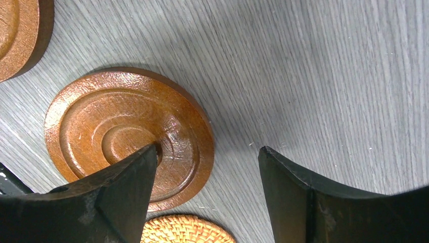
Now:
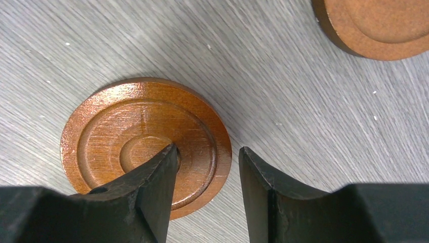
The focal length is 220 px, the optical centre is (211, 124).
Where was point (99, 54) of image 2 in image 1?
[384, 160]
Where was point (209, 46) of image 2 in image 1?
out of view
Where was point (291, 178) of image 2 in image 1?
on the gripper
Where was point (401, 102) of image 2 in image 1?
out of view
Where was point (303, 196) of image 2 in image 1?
on the gripper
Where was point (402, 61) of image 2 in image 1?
out of view
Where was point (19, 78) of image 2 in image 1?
[320, 159]
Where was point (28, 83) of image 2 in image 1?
[322, 163]
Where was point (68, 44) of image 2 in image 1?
[370, 149]
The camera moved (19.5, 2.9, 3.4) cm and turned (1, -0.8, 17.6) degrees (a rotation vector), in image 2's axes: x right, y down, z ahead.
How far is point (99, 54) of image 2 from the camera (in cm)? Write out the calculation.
In image 1: (384, 160)
Lens distortion: small
Without the rotation = (384, 160) rotated by (-1, 0.8, -17.6) degrees = (393, 109)
Disparity in x = 393 - 99 = 294 px
Pixels from centre = 393 - 211 = 182 px
Depth = (focal length * move right - pixels from centre * move ahead) / disparity = (220 * 19.5 - 182 * 3.4) / 294 = (4290 - 618.8) / 294 = 3671.2 / 294 = 12.5 cm
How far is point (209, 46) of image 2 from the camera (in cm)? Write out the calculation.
In image 1: out of view, so can't triangulate
Depth by eye: about 12.8 cm
